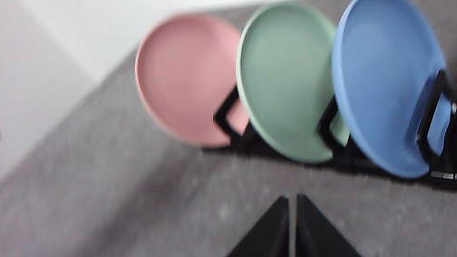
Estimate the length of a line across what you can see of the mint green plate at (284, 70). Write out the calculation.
Real size ≈ 18.5 cm
Opposite edges: (283, 154), (286, 3)
Apparent size = √((286 - 283)² + (154 - 3)²) = 151 px
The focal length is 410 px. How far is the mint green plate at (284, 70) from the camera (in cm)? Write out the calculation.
Distance from the camera = focal length · real size / apparent size = 410 · 18.5 / 151 = 50.2 cm
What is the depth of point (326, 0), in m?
0.826
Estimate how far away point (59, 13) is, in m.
1.373
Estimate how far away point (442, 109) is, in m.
0.475
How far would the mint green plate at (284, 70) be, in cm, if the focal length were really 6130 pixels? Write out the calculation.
Distance from the camera = focal length · real size / apparent size = 6130 · 18.5 / 151 = 751.0 cm
